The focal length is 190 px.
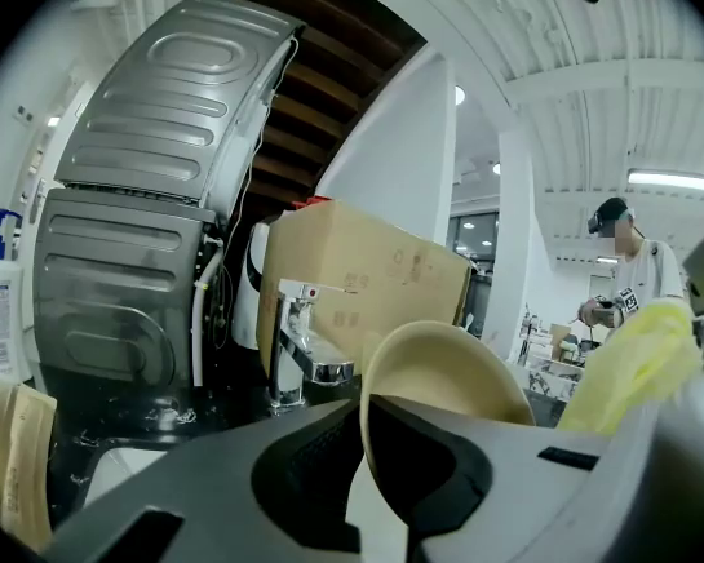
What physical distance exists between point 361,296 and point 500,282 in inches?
53.35

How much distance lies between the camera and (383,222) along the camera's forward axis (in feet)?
1.212

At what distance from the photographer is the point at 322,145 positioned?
155.1 centimetres

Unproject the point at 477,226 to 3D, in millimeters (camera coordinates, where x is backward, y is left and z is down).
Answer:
(-4360, -3165, -1460)

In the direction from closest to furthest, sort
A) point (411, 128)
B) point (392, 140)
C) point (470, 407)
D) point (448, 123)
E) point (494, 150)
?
1. point (470, 407)
2. point (448, 123)
3. point (411, 128)
4. point (392, 140)
5. point (494, 150)

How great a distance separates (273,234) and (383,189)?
817 mm

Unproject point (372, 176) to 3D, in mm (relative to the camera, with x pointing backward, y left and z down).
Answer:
(-1266, -133, -729)

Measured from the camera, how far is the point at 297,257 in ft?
1.269

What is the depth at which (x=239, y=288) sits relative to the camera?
1.129 meters

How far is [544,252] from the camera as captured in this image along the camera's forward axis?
328.4 cm

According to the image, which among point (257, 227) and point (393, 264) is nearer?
point (393, 264)

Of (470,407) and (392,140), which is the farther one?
(392,140)

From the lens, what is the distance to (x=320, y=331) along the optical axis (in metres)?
0.339

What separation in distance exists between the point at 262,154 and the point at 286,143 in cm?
25.4

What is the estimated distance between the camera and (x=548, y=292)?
357.8 centimetres

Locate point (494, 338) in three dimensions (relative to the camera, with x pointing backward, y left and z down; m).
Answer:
(-1.173, -1.032, 0.409)

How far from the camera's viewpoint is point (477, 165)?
3.078m

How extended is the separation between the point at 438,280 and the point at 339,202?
34.5 cm

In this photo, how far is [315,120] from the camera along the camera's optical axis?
1.313 metres

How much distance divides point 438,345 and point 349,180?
1.671 meters

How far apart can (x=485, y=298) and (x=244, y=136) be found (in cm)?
175.8

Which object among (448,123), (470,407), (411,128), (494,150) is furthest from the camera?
(494,150)
